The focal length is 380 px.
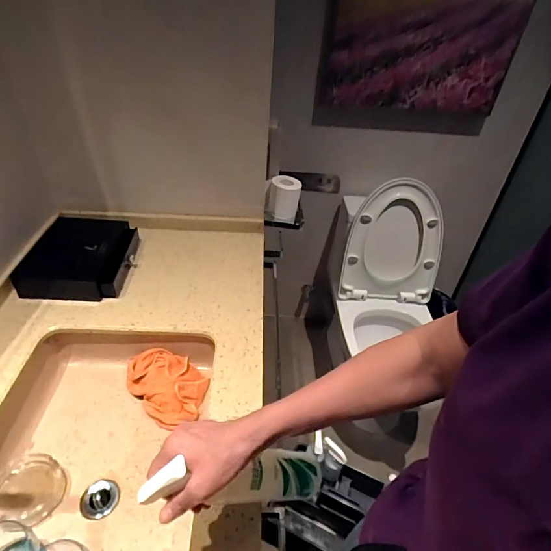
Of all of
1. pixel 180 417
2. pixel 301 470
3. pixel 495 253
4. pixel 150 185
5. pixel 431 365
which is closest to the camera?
pixel 431 365

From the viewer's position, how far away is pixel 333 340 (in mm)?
1670

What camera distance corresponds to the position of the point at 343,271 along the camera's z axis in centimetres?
147.8

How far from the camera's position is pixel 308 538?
45.37 inches

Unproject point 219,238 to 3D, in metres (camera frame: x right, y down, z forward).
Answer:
(-0.163, -0.110, 1.125)

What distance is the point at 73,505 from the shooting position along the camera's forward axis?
0.649 m

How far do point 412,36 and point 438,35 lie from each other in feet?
0.298

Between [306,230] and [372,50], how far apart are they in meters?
0.730

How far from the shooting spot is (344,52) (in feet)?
3.766

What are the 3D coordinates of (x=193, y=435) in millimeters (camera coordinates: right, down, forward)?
(-91, 177, 425)

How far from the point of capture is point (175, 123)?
1156 mm

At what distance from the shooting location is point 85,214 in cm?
104.3

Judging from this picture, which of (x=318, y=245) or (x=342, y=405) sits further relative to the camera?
(x=318, y=245)

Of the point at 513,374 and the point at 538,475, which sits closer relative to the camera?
the point at 538,475

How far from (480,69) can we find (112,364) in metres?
1.394

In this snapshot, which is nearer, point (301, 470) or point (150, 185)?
point (301, 470)

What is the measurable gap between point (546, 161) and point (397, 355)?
150.5 cm

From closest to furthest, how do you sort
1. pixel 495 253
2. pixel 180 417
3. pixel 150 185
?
1. pixel 180 417
2. pixel 150 185
3. pixel 495 253

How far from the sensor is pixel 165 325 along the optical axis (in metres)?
0.831

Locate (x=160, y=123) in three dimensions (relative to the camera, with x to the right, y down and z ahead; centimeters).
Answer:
(-32.4, -42.6, 107.4)

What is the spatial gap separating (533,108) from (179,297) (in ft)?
4.595

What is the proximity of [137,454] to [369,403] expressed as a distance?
0.507 meters

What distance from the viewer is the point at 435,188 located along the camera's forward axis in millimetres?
1548
